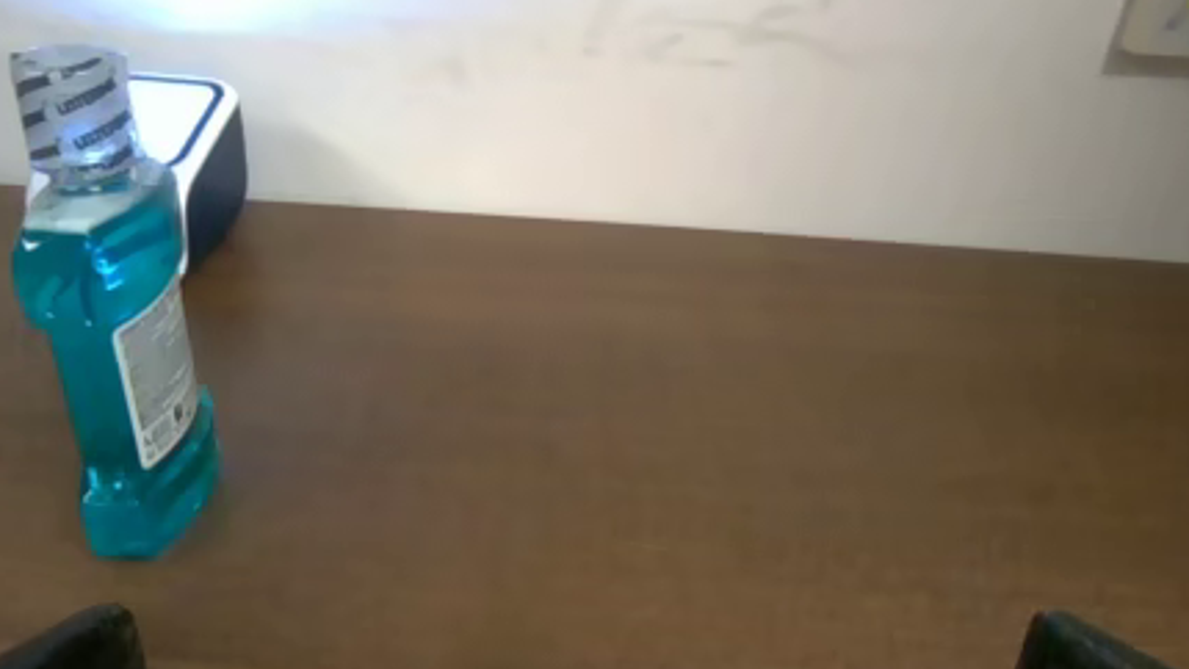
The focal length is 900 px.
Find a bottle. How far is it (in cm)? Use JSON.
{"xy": [100, 236], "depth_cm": 27.1}
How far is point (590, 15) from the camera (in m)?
0.570
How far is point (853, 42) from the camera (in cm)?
57.4
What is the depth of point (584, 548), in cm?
34.9
